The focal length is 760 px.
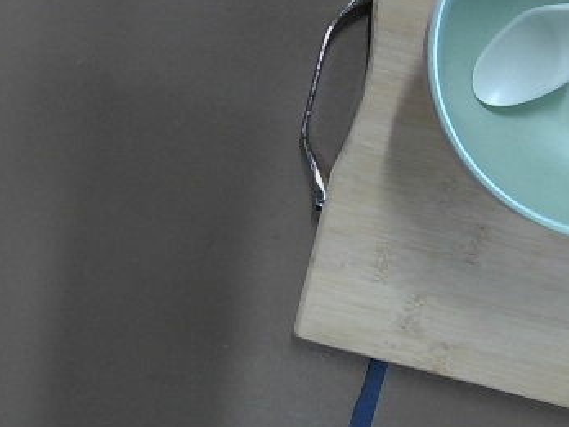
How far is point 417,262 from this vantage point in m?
0.352

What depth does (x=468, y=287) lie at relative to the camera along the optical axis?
1.155ft

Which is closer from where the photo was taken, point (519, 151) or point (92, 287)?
point (519, 151)

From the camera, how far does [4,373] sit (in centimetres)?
37.8

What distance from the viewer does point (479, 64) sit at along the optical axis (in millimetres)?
314

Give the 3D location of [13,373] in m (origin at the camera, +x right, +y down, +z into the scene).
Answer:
(-0.131, 0.077, 0.378)

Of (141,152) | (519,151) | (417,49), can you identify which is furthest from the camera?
(141,152)

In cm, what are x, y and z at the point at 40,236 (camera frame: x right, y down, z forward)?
(-11.8, 1.1, 37.0)

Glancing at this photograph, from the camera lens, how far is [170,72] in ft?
1.175

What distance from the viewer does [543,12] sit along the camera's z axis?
0.297 m

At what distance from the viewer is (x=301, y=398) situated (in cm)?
37.1

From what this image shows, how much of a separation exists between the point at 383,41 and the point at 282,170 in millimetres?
77

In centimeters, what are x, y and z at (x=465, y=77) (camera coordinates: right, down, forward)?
(7.5, -5.7, 31.1)

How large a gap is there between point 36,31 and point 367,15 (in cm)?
15.9

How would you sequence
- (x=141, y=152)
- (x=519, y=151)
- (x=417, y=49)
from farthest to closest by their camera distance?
(x=141, y=152) > (x=417, y=49) > (x=519, y=151)

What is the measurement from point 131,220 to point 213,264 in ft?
0.147

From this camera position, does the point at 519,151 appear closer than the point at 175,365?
Yes

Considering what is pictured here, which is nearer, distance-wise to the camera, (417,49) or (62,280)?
(417,49)

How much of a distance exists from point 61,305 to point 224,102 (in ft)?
0.414

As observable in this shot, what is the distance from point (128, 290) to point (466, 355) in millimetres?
163

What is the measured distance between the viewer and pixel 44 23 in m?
0.359

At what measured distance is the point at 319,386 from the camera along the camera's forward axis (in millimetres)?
370

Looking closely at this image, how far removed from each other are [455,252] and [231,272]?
0.347 ft
